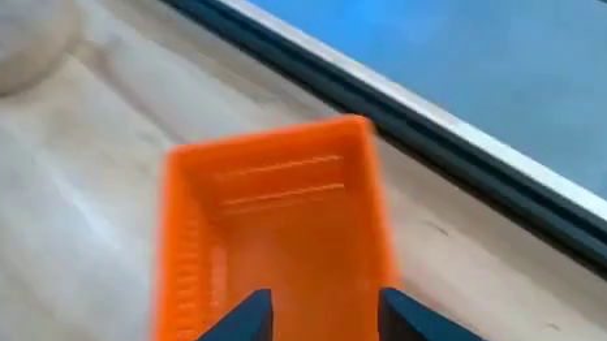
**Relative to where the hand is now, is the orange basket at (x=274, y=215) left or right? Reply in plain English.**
The orange basket at (x=274, y=215) is positioned to the gripper's left.

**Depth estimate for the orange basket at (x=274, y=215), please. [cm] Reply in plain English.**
The depth of the orange basket at (x=274, y=215) is 28.6 cm.

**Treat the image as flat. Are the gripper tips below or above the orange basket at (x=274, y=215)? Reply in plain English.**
In the image, the gripper tips are below the orange basket at (x=274, y=215).

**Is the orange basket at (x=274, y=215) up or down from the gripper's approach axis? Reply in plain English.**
In the end effector's frame, pointing straight at the orange basket at (x=274, y=215) requires the gripper to move down.

